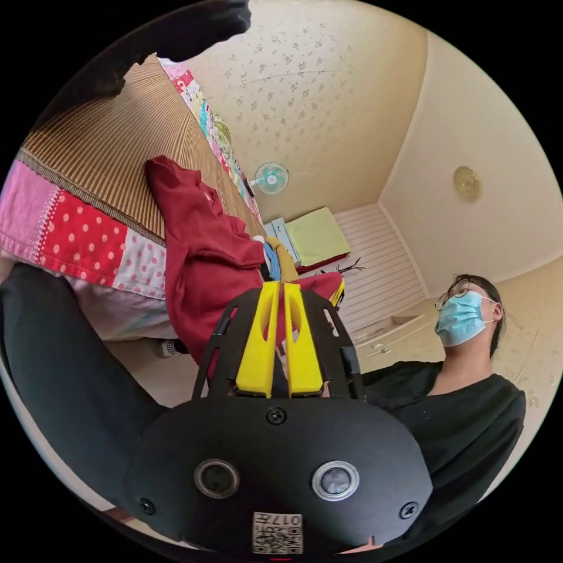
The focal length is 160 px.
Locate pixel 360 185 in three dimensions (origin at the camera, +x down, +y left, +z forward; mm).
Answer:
(-2267, -1731, 3069)

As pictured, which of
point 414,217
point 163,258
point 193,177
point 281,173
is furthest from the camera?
point 414,217

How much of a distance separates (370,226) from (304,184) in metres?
2.112

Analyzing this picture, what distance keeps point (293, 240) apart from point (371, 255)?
1917 millimetres

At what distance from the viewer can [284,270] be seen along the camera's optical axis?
1224 mm

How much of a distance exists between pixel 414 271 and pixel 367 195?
7.448 ft

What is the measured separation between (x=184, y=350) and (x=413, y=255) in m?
4.792

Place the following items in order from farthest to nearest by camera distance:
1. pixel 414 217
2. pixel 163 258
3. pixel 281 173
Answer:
1. pixel 414 217
2. pixel 281 173
3. pixel 163 258

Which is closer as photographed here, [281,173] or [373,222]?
[281,173]

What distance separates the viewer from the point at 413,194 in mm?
2510

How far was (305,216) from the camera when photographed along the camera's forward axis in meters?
3.553

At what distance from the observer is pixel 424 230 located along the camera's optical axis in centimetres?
268.9

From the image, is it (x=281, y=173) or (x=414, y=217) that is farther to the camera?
(x=414, y=217)

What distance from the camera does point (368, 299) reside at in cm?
347.5

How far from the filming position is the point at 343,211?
3860 mm

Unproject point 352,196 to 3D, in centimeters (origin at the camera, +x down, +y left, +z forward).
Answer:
(-213.7, -162.4, 339.9)

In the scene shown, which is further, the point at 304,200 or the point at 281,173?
the point at 304,200

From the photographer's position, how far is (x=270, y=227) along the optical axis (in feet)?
11.036

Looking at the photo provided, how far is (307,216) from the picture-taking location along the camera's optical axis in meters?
3.551

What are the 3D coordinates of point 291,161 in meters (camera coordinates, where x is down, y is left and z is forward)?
(-1.992, -0.115, 2.192)

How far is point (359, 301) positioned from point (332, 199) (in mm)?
2382

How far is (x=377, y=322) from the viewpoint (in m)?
3.350

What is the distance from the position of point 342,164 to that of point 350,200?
1256mm
